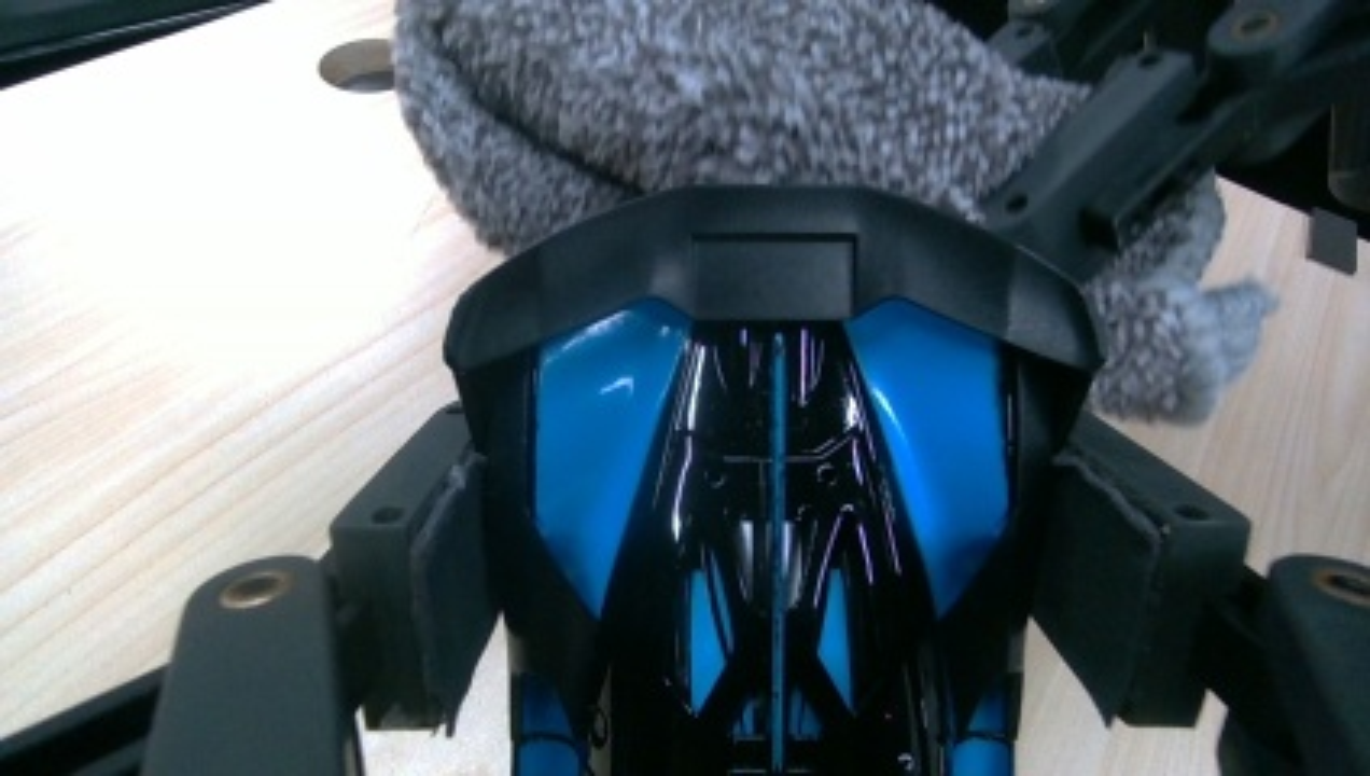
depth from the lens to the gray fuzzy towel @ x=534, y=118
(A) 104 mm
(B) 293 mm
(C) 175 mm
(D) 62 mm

(A) 104 mm

